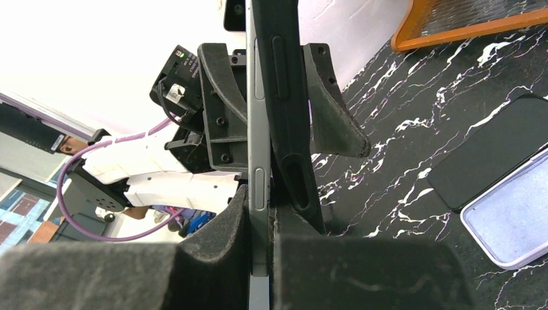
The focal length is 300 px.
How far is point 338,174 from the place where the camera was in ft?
1.823

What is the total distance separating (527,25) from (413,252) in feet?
1.547

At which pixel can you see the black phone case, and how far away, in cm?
[286,84], 9.4 cm

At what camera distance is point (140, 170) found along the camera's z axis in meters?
0.443

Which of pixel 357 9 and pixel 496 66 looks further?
pixel 357 9

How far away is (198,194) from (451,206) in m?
0.361

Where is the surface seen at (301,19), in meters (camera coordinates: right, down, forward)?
(0.058, -0.287, 0.632)

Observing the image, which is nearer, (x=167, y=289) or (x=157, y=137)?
(x=167, y=289)

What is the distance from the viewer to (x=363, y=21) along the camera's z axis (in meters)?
0.645

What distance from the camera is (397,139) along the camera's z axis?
47.1 cm

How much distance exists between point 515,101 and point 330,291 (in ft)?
1.383

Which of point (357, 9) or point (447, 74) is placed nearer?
point (447, 74)

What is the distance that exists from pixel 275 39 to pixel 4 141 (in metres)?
3.369

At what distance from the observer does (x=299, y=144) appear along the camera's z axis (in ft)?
0.336

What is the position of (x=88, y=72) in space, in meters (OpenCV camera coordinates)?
(-0.401, -0.179, 0.649)

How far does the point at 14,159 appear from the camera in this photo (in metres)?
2.547

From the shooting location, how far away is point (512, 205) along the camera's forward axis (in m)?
0.289

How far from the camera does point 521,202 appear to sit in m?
0.285
